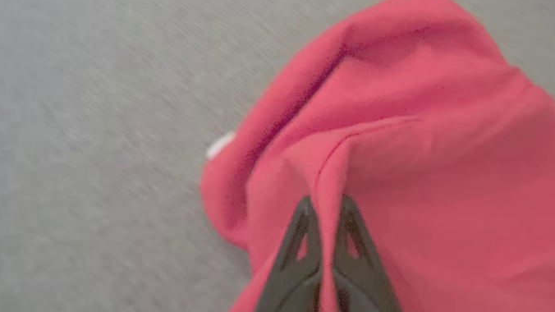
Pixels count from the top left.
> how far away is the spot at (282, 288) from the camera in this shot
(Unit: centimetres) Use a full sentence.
In camera coordinates, the spot at (282, 288) has a depth of 7.3 centimetres.
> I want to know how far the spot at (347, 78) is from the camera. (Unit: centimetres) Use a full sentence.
The distance from the camera to the spot at (347, 78) is 14.9 centimetres.
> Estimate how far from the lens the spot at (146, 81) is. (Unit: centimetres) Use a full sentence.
In camera coordinates, the spot at (146, 81) has a depth of 20.6 centimetres.
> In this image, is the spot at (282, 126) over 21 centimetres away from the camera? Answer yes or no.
No
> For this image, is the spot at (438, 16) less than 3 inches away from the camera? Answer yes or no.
No
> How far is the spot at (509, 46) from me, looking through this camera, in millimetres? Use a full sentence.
Measured from the camera, the spot at (509, 46) is 231 millimetres away.
